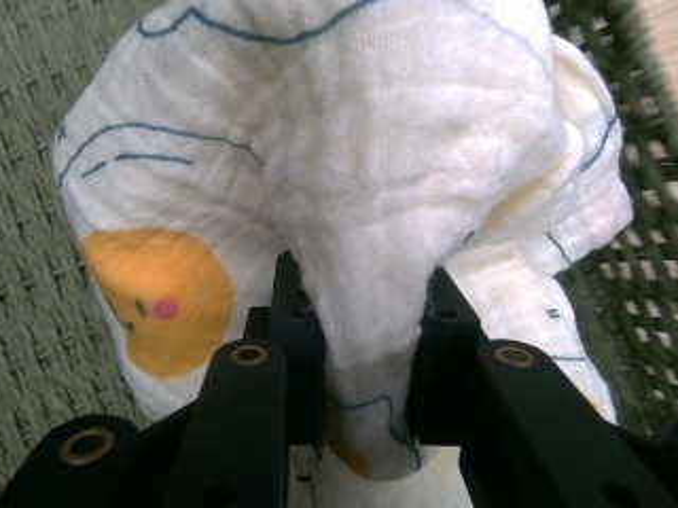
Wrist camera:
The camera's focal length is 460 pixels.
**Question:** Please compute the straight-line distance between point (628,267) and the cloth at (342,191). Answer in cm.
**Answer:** They're about 15.5 cm apart.

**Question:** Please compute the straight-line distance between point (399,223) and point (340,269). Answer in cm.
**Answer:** They're about 1.3 cm apart.

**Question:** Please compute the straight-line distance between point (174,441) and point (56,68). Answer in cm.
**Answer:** They're about 17.5 cm apart.

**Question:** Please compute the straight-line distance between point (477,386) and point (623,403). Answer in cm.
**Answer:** They're about 17.1 cm apart.

